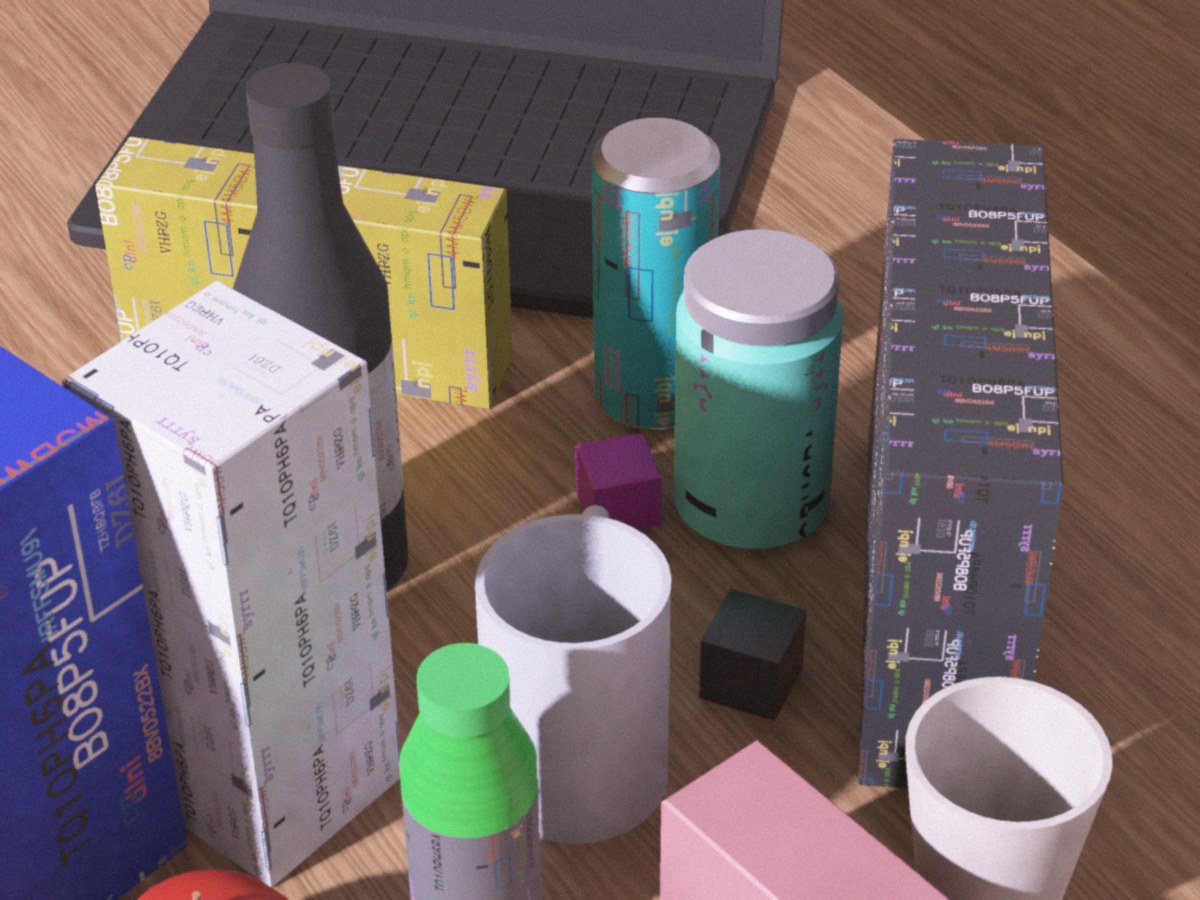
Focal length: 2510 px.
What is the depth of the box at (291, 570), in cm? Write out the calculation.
True size ≈ 8.3 cm
Endpoints: (147, 610), (381, 546)
Size in the image = √((381 − 147)² + (610 − 546)²) = 243 px
Depth = focal length × true size ÷ size in the image = 2510 × 8.3 ÷ 243 = 85.7 cm
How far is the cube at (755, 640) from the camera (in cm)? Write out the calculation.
True size ≈ 4.4 cm
Endpoints: (735, 708), (768, 599)
Size in the image = √((768 − 735)² + (708 − 599)²) = 114 px
Depth = focal length × true size ÷ size in the image = 2510 × 4.4 ÷ 114 = 96.9 cm
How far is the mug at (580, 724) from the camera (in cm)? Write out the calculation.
True size ≈ 12.1 cm
Endpoints: (569, 515), (587, 842)
Size in the image = √((587 − 569)² + (842 − 515)²) = 327 px
Depth = focal length × true size ÷ size in the image = 2510 × 12.1 ÷ 327 = 92.9 cm
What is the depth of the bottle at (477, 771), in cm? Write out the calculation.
True size ≈ 4.5 cm
Endpoints: (400, 774), (536, 770)
Size in the image = √((536 − 400)² + (774 − 770)²) = 136 px
Depth = focal length × true size ÷ size in the image = 2510 × 4.5 ÷ 136 = 83.1 cm
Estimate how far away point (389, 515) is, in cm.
100.7
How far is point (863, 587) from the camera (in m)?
1.03
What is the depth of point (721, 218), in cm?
120.6
